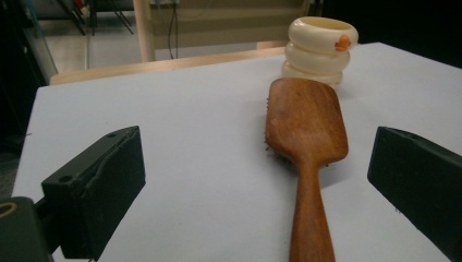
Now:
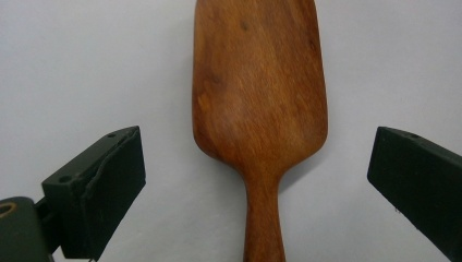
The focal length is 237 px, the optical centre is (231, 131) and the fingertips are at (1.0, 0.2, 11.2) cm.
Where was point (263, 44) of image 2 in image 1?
[309, 102]
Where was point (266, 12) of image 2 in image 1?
[311, 91]
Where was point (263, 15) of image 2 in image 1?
[309, 91]
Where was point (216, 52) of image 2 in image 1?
[283, 103]
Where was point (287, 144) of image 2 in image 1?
[324, 146]
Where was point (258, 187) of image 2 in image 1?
[307, 165]
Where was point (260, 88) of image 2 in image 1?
[308, 119]
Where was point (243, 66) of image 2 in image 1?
[298, 109]
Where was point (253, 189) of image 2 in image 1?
[303, 166]
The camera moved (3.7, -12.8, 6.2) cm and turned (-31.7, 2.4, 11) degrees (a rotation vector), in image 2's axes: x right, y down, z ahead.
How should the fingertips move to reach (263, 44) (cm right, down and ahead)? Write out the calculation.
Match in image 1: (309, 102)
Lens distortion: small
With the camera's turn undone = (309, 102) rotated by (31.7, -2.4, -11) degrees = (295, -76)
Shift in y = -76 - 44 = -120 px
Pixels from centre = -76 - 131 = -207 px
Depth = (focal length * move down - pixels from centre * move ahead) / shift = (237 * (-12.8) - (-207) * 6.2) / (-120) = (-3033.6 - (-1283.4)) / (-120) = -1750.2 / (-120) = 14.6 cm
Right of the camera = (x - centre x) * depth / focal length = (263 - 231) * 14.6 / 237 = 2.0 cm
Down from the camera = (y - centre y) * depth / focal length = (44 - 131) * 14.6 / 237 = -5.4 cm
From the fingertips = (right, down, depth) - fingertips = (2.0, -5.4, 14.6) - (1.0, 0.2, 11.2) = (1.0, -5.6, 3.4) cm
Would the fingertips close on that exact spot? no
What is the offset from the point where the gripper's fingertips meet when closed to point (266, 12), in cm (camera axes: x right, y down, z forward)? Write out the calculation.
Match in image 1: (311, 91)
Lens distortion: small
With the camera's turn undone = (311, 91) rotated by (31.7, -2.4, -11) degrees = (297, -95)
Shift in y = -95 - 12 = -107 px
Pixels from centre = -95 - 131 = -226 px
Depth = (focal length * move down - pixels from centre * move ahead) / shift = (237 * (-12.8) - (-226) * 6.2) / (-107) = (-3033.6 - (-1401.2)) / (-107) = -1632.4 / (-107) = 15.3 cm
Right of the camera = (x - centre x) * depth / focal length = (266 - 231) * 15.3 / 237 = 2.3 cm
Down from the camera = (y - centre y) * depth / focal length = (12 - 131) * 15.3 / 237 = -7.7 cm
From the fingertips = (right, down, depth) - fingertips = (2.3, -7.7, 15.3) - (1.0, 0.2, 11.2) = (1.3, -7.9, 4.1) cm
Would the fingertips close on that exact spot? no
